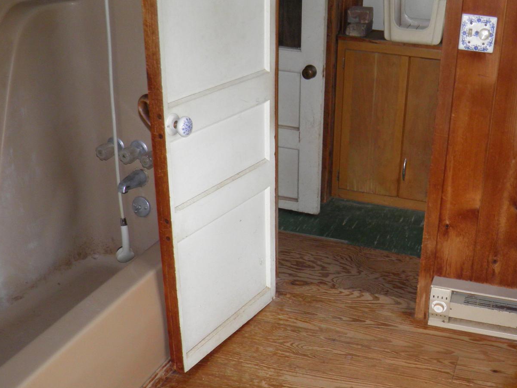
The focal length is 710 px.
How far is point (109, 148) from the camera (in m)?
2.810
